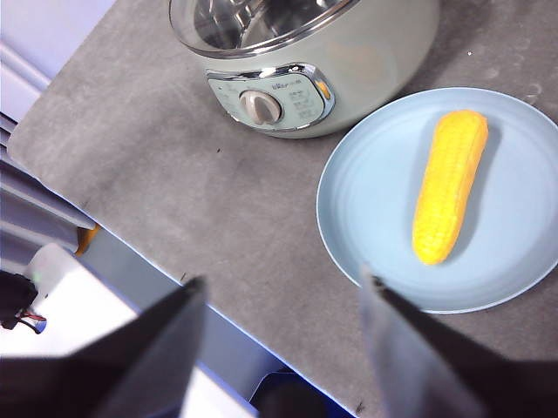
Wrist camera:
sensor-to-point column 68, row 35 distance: 1277 millimeters
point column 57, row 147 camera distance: 632 millimeters
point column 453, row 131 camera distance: 316 millimeters
